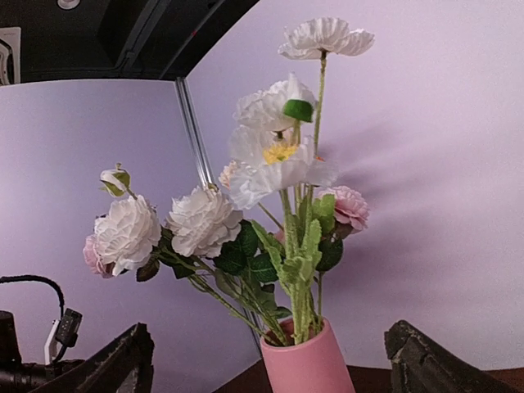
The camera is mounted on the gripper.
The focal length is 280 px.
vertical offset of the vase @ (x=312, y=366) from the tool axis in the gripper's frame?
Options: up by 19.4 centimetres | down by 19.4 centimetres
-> down by 19.4 centimetres
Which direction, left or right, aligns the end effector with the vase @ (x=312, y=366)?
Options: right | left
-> right
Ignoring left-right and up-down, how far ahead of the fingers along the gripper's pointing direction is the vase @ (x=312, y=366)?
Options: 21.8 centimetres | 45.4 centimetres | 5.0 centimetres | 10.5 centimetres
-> 10.5 centimetres
